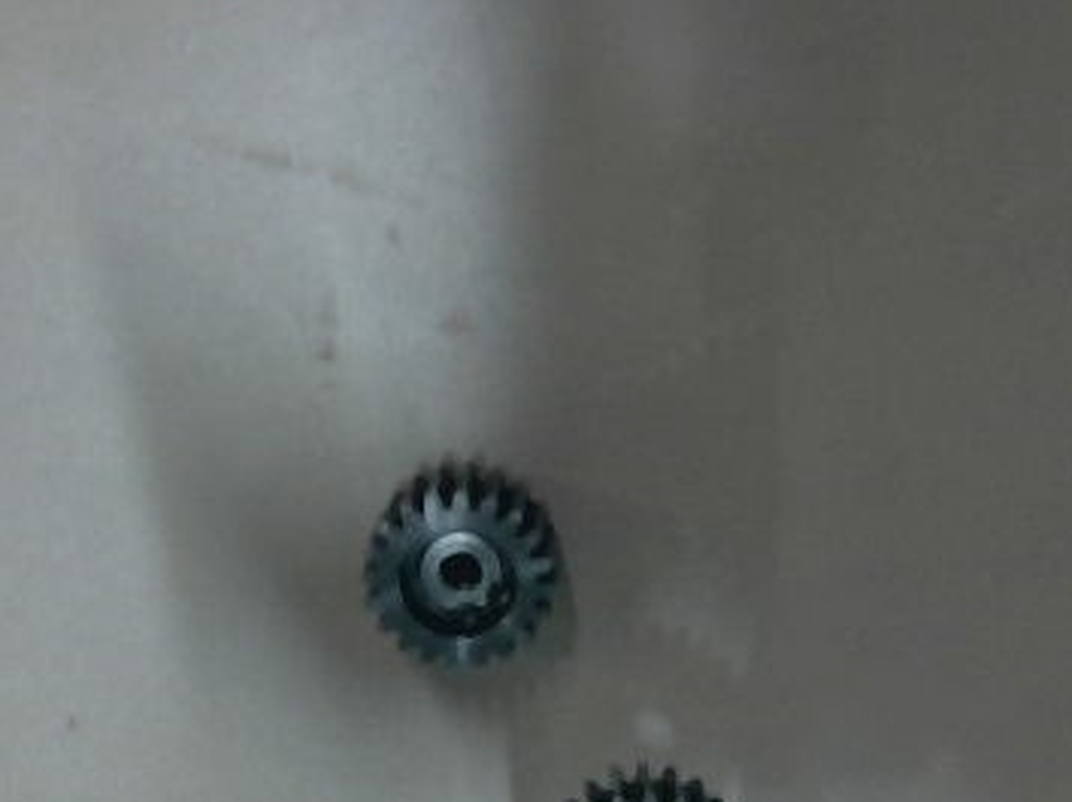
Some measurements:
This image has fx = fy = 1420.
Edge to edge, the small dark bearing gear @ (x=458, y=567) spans 0.8 inches.
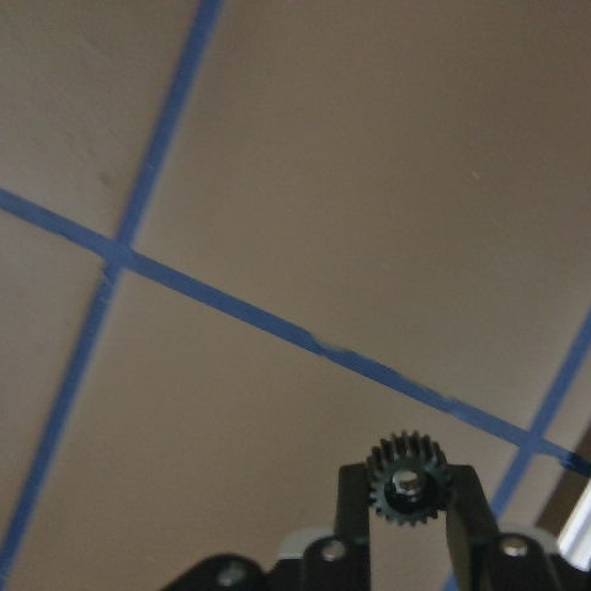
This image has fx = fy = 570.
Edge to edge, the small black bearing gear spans 0.8 inches.
